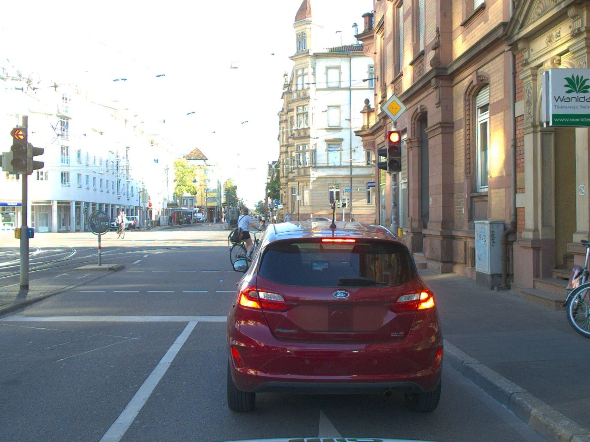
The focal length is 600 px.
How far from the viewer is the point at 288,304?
428 cm

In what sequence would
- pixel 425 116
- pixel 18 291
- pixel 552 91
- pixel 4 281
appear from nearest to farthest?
pixel 552 91 < pixel 18 291 < pixel 4 281 < pixel 425 116

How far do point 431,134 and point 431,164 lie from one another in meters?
0.72

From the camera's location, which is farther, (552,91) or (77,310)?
(77,310)

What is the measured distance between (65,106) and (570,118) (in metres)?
67.1

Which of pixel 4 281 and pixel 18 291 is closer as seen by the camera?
pixel 18 291

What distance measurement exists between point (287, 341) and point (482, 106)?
10.6 meters

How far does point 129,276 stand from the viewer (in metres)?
15.0

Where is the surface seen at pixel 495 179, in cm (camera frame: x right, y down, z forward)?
(409, -81, 1209)

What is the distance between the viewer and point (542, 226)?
10127mm

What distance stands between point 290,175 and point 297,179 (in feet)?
20.5

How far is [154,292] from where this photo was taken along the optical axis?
12.1 metres

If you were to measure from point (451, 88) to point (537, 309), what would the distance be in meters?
7.17

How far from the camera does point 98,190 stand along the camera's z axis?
79053 mm

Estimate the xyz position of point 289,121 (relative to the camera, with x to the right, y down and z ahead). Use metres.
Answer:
(-0.62, -11.13, 69.77)

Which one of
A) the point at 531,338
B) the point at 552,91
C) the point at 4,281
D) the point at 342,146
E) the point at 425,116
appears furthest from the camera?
the point at 342,146

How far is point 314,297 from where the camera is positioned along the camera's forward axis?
13.8 feet

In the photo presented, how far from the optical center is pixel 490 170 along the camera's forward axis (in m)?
12.3

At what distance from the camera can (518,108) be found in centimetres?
1084

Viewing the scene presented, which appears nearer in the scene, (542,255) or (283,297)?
(283,297)

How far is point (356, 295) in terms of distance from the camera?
4221 millimetres

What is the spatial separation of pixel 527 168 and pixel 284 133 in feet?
225

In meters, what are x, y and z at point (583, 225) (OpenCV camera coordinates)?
(4.25, 0.06, 8.69)
